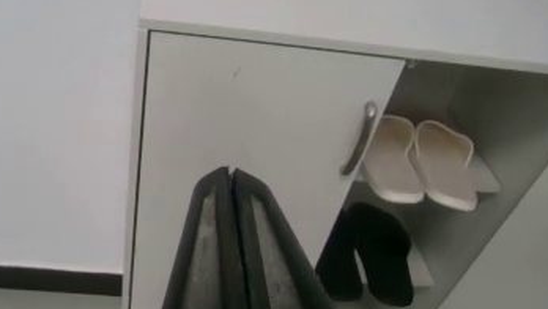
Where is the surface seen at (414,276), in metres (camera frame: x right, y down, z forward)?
(0.240, 0.212, 0.924)

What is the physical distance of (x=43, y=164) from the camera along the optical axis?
0.894m

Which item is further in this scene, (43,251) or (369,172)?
(43,251)

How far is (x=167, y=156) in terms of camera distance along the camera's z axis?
0.552 metres

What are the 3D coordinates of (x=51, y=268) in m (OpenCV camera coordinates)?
(-0.486, 0.247, 1.052)

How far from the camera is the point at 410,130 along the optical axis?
0.774 m

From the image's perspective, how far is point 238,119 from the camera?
1.785ft

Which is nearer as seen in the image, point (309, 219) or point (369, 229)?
point (309, 219)

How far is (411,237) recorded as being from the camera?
987 mm

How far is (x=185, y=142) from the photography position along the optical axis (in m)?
0.547

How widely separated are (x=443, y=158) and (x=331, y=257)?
0.240m

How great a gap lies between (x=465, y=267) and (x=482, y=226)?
0.233ft

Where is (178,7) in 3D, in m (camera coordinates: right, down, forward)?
(-0.091, -0.138, 0.491)

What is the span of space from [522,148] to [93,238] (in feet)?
2.528

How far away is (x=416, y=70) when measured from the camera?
90.5 centimetres

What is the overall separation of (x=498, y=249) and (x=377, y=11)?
38.5cm

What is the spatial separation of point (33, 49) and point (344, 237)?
0.600 m

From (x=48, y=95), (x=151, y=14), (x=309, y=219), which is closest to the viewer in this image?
(x=151, y=14)

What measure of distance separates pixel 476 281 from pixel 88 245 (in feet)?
2.368

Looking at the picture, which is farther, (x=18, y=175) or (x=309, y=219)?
(x=18, y=175)

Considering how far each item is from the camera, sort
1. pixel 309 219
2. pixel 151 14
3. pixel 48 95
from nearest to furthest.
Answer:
1. pixel 151 14
2. pixel 309 219
3. pixel 48 95

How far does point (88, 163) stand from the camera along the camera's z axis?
2.972 ft

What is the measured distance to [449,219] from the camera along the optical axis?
2.907 ft
